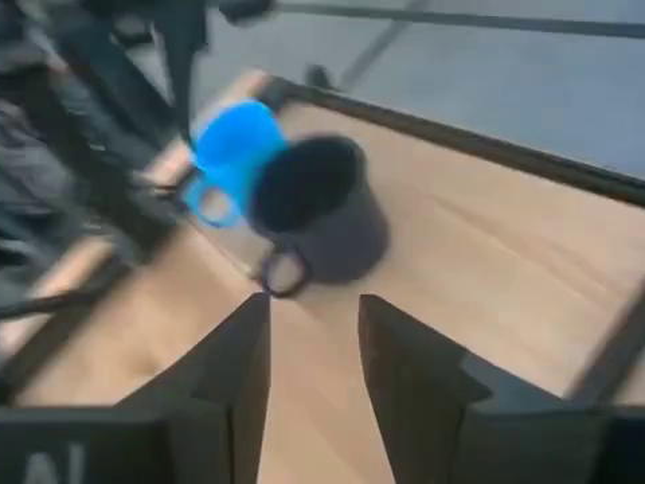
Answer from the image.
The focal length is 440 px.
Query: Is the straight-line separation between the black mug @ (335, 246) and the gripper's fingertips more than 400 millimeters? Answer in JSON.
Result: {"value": false}
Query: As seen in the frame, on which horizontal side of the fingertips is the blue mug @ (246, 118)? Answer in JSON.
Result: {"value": "left"}
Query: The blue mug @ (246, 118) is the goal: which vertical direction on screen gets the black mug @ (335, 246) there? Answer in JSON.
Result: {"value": "up"}
